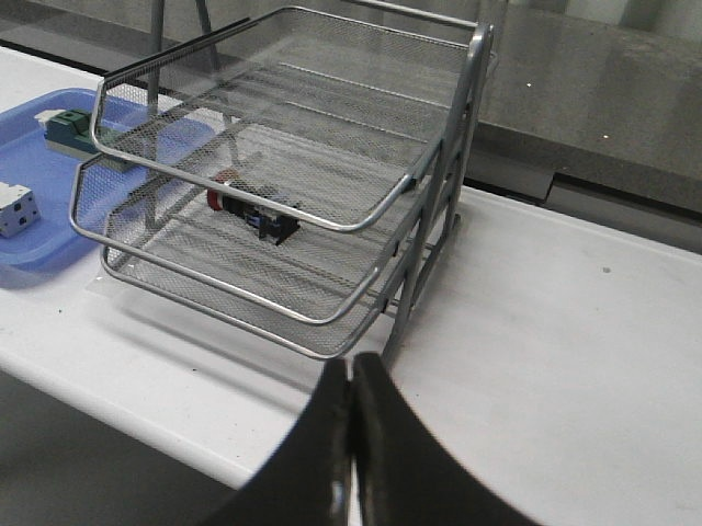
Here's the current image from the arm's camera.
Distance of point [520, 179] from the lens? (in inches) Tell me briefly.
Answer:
In this image, the depth of point [520, 179] is roughly 26.9 inches.
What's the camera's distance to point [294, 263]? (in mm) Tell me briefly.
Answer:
From the viewpoint of this photo, point [294, 263] is 557 millimetres away.
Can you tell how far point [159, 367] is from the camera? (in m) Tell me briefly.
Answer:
From the lens, point [159, 367] is about 0.449 metres away.
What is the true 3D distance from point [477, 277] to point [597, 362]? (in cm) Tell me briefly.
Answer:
From point [477, 277] to point [597, 362] it is 14.0 centimetres.
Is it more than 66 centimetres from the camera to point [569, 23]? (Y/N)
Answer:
Y
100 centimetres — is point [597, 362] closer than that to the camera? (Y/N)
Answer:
Y
